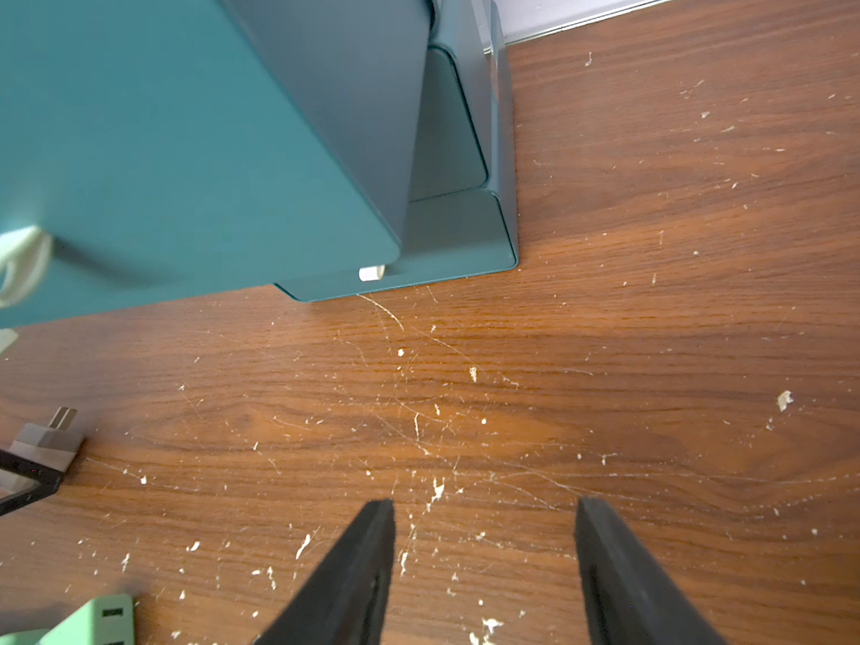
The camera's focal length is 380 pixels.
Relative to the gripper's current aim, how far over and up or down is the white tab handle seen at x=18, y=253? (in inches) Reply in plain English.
4.1 inches left and 2.3 inches up in the tool frame.
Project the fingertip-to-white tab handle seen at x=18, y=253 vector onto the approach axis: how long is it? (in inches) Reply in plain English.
0.8 inches more.
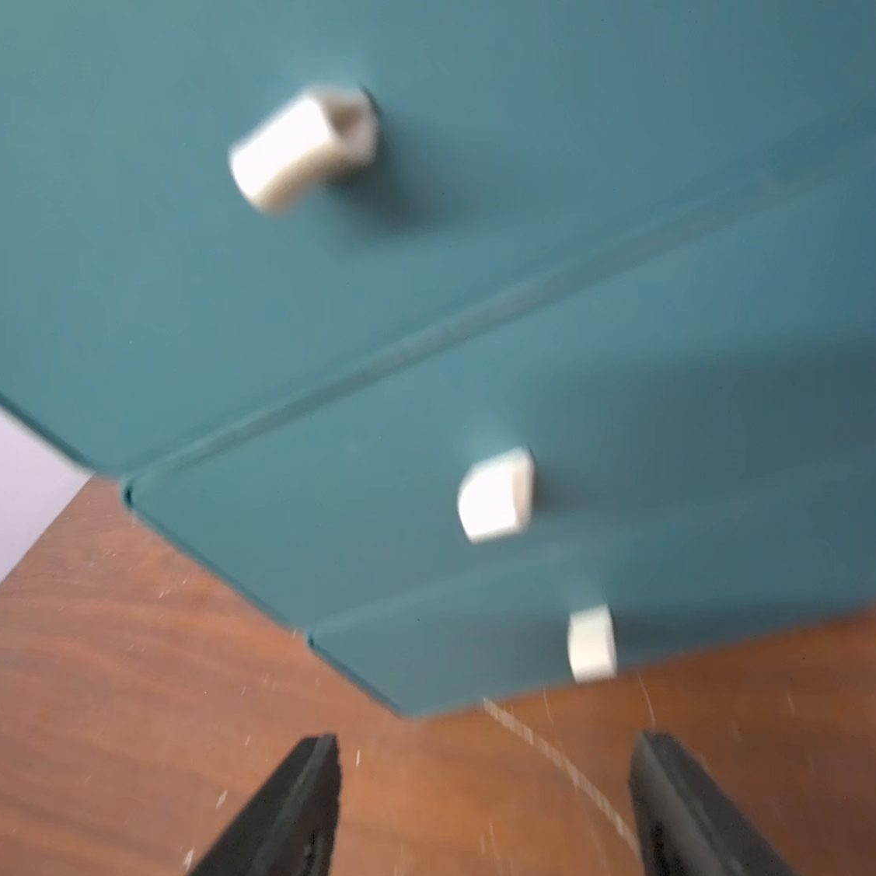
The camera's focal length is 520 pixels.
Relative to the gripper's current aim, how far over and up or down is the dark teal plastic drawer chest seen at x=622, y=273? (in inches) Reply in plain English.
1.2 inches right and 2.9 inches up in the tool frame.
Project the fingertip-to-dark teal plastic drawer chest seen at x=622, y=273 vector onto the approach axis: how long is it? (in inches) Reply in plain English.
1.7 inches more.
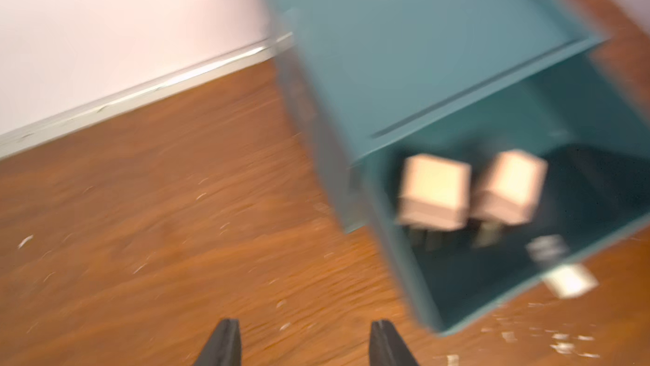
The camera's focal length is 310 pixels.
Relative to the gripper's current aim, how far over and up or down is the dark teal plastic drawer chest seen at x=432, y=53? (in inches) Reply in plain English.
3.1 inches right and 1.6 inches up in the tool frame.
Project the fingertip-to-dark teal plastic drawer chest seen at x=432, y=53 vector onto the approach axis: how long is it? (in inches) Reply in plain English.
5.9 inches more.
